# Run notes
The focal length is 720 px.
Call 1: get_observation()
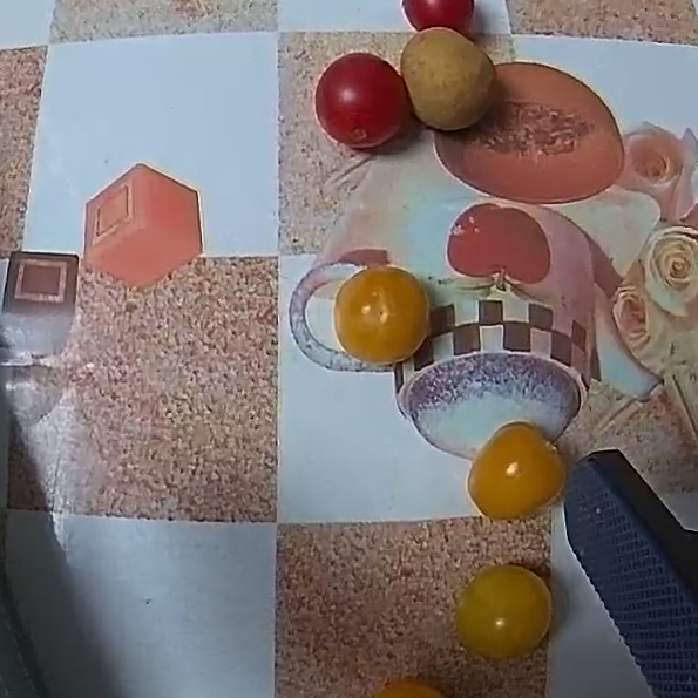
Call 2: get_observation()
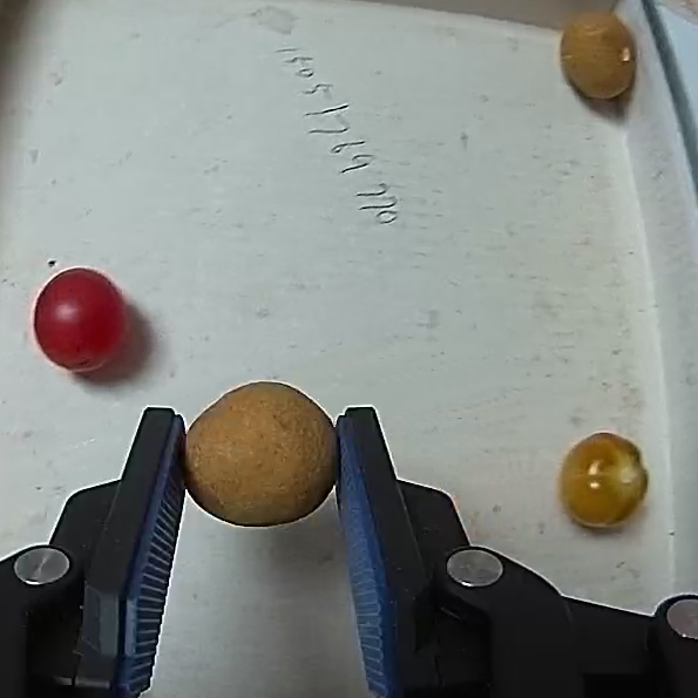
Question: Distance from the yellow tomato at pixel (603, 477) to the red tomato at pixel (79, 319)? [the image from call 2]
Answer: 124 millimeters

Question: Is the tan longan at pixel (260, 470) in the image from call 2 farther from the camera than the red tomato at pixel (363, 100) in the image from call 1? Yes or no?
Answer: no

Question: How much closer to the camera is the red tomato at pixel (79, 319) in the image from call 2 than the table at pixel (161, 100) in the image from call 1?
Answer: 35 millimeters

